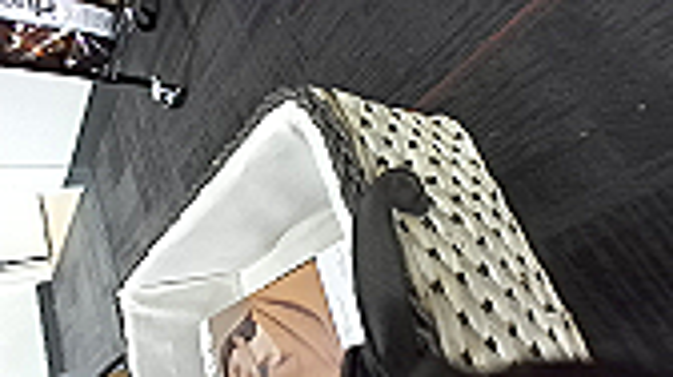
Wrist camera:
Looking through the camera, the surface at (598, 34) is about 36.1 centimeters away.
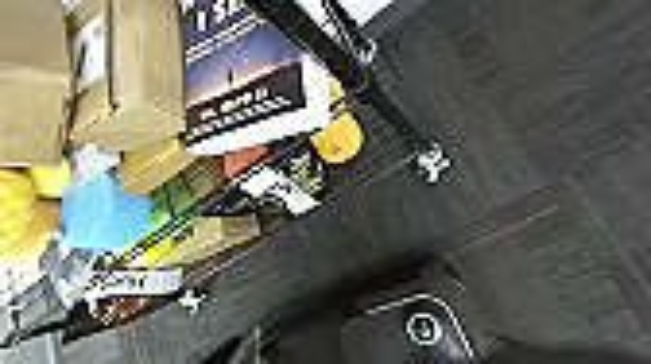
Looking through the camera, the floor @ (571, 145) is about 72.6 centimeters away.
